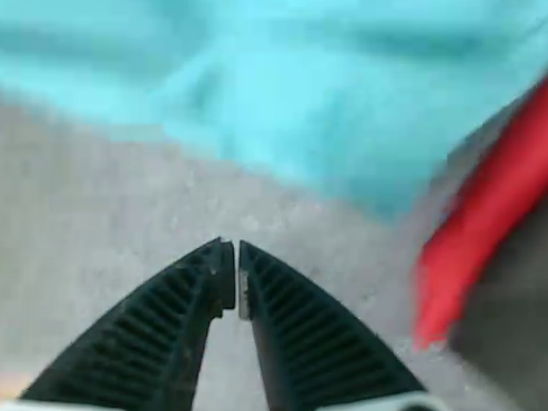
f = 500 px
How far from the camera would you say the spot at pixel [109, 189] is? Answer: 6.9 in
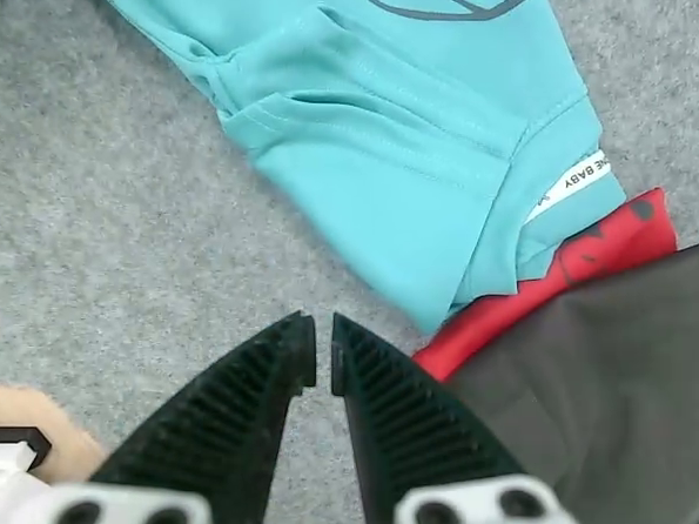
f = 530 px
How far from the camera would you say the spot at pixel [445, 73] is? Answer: 8.9 in
